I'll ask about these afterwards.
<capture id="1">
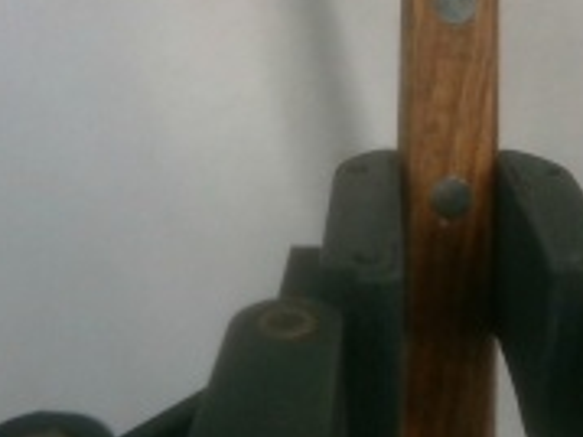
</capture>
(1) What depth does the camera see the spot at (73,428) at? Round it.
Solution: About 6 centimeters
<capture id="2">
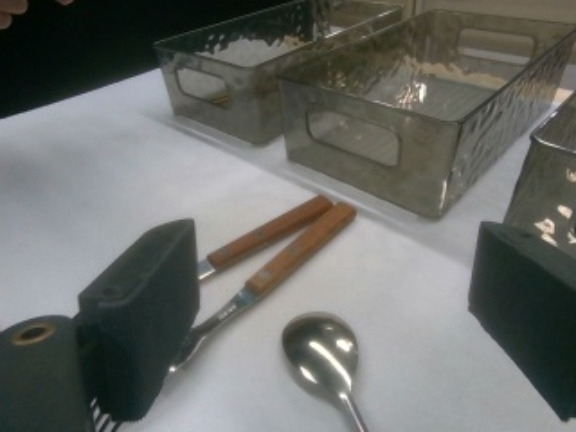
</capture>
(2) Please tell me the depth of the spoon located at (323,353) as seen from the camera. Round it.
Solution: About 20 centimeters
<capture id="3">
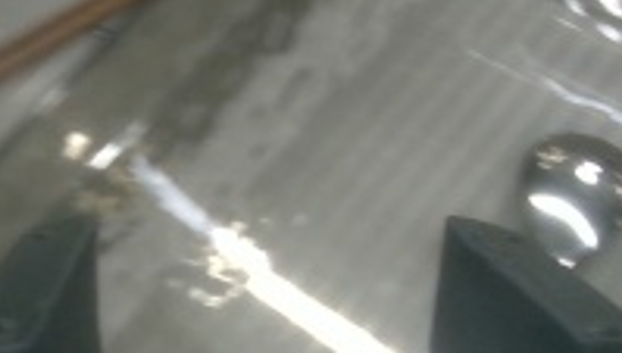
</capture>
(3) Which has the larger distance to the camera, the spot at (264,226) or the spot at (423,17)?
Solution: The spot at (423,17)
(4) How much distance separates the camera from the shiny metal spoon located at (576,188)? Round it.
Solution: About 25 centimeters
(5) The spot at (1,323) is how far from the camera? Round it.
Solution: About 7 centimeters
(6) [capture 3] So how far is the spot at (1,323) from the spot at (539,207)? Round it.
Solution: About 21 centimeters
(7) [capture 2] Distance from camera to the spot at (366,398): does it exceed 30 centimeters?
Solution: No
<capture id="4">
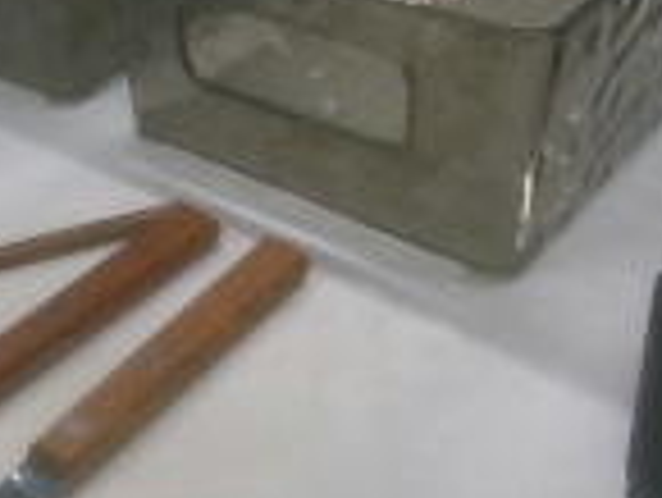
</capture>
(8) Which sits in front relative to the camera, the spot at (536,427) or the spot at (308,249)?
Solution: The spot at (536,427)
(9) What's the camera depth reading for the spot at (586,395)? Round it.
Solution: About 26 centimeters
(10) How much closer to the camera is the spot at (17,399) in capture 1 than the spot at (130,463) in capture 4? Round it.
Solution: 8 centimeters
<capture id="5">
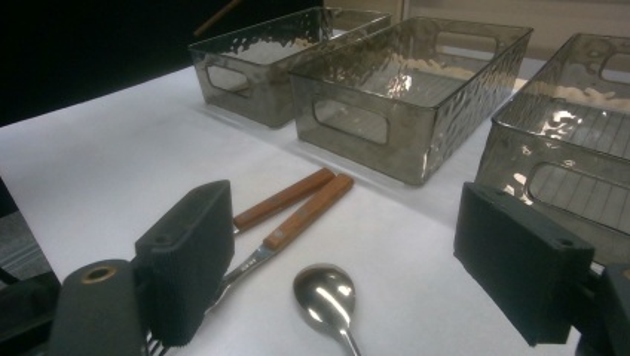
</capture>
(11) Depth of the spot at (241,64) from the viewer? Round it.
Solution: About 35 centimeters
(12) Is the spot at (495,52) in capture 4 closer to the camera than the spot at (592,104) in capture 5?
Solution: Yes
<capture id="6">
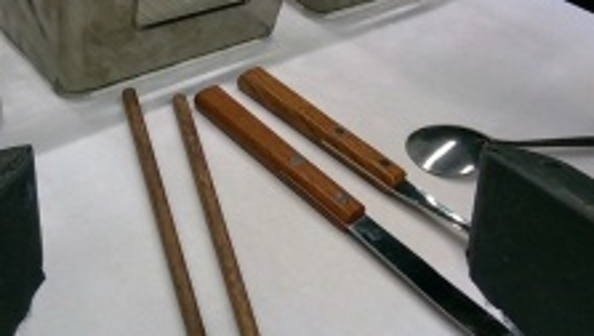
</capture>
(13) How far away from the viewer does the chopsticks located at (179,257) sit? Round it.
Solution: About 21 centimeters
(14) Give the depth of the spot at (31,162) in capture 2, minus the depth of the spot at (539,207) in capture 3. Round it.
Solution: 14 centimeters
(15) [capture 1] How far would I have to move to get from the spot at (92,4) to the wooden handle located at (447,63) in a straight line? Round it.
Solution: About 10 centimeters
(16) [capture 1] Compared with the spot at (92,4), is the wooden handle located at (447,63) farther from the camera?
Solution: No
